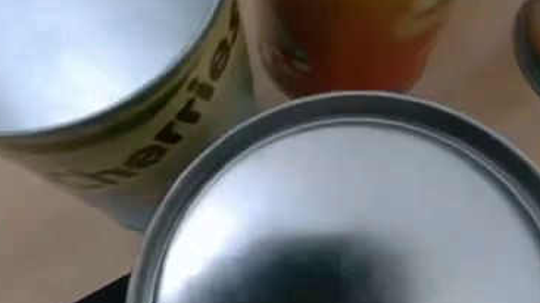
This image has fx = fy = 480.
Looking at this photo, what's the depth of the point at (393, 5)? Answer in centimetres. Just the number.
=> 12
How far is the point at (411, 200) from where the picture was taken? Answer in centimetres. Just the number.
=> 8
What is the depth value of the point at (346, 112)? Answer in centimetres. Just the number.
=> 8
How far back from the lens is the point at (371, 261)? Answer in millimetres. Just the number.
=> 73
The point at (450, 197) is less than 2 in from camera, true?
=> no
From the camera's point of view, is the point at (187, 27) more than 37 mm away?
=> yes
